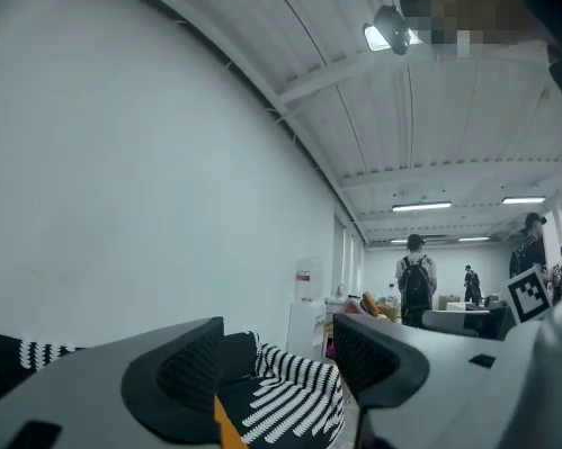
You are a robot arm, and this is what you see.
Query: what is distance of point (228, 385) to the camera
Measure in centimetres.
Result: 66.7 centimeters.
Query: Farther one, point (385, 261) or point (167, 182)?
Result: Point (385, 261).
Query: How much is the distance from point (167, 182) to point (385, 261)? Measure in centimetres.
Result: 497.4 centimeters.
